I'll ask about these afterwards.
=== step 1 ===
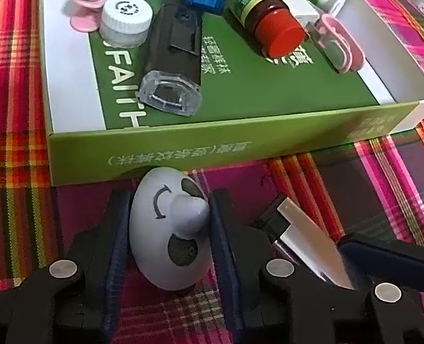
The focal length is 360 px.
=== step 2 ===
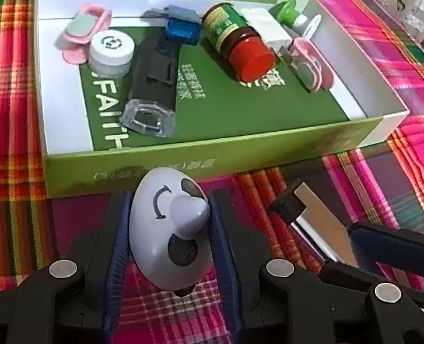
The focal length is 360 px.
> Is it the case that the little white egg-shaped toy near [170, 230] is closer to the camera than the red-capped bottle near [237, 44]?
Yep.
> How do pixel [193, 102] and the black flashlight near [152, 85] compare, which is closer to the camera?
The black flashlight near [152, 85].
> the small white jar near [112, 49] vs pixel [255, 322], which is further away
The small white jar near [112, 49].
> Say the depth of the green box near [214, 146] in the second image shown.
Roughly 6.4 inches.
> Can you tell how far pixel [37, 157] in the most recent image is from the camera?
Roughly 6.5 inches.
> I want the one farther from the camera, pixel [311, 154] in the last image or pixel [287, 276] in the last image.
Pixel [311, 154] in the last image.
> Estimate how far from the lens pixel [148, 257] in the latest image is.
Roughly 4.4 inches.
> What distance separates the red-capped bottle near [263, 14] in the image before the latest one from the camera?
Roughly 7.8 inches.
